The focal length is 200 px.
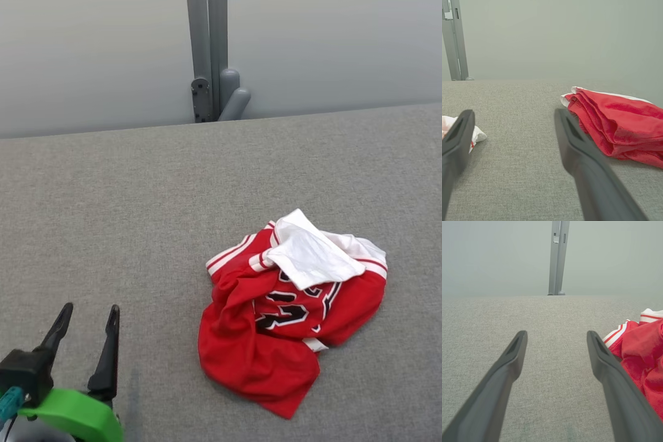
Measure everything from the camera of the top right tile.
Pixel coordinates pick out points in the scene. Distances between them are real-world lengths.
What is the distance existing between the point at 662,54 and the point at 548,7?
1.614 feet

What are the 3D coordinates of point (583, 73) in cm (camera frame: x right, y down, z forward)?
(12.1, -15.0, 85.9)

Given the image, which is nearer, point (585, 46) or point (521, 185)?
point (521, 185)

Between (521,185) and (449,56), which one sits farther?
(449,56)

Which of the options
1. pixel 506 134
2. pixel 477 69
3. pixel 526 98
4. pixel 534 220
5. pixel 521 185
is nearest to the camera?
pixel 534 220

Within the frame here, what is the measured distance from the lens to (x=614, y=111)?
296 mm

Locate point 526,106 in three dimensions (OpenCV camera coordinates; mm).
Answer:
(-49, -7, 371)

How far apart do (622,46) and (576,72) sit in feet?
0.62

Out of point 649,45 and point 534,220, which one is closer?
point 534,220

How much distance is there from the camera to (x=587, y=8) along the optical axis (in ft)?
2.36

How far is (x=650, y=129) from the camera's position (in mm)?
262

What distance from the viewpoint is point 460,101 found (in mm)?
359

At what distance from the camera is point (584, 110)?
0.30 metres

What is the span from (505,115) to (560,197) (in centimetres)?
16.4

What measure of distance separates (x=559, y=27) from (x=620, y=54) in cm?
27.1

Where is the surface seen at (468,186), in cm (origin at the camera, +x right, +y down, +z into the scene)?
(-9.6, 8.9, 21.9)

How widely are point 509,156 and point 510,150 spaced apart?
1.1 cm

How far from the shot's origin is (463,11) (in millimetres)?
633

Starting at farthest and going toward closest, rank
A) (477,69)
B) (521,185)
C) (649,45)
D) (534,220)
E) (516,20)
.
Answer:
1. (649,45)
2. (477,69)
3. (516,20)
4. (521,185)
5. (534,220)

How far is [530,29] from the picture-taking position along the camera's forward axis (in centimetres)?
71.5

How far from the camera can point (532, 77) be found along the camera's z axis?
82.3 cm

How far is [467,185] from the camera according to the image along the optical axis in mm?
219

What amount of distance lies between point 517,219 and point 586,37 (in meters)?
0.71
